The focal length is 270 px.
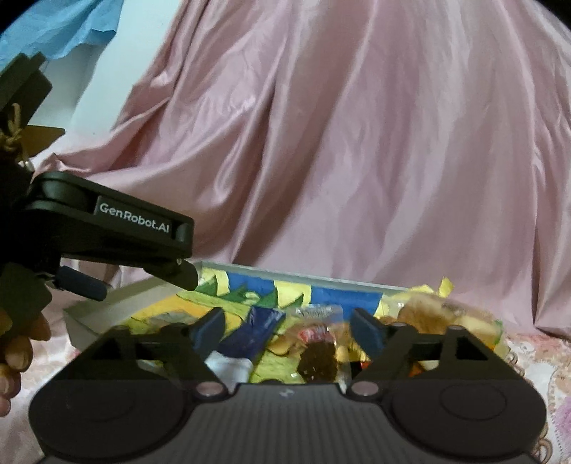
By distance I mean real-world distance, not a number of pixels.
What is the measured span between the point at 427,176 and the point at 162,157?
0.45 metres

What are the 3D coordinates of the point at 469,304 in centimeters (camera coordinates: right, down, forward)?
(33.1, 10.2, 39.1)

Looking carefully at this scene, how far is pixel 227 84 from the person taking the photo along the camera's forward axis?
419mm

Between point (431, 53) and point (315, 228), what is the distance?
0.39 meters

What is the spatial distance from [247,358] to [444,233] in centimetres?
36.2

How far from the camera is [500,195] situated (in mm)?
344

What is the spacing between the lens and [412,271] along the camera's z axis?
0.40 meters

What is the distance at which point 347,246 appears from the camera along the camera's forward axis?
436mm

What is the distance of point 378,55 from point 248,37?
270 millimetres

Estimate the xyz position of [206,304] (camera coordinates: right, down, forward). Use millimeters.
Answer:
(-100, 69, 308)

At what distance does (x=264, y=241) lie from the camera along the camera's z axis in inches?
18.42

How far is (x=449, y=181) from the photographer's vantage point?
350mm

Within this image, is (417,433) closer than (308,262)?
Yes

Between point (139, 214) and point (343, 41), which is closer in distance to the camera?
point (139, 214)

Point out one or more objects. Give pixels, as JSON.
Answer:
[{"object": "dark-filled clear wrapper", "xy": [318, 352]}]

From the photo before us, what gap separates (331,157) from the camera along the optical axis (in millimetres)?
457

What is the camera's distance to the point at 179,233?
11.9 centimetres

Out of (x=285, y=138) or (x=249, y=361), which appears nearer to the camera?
(x=249, y=361)
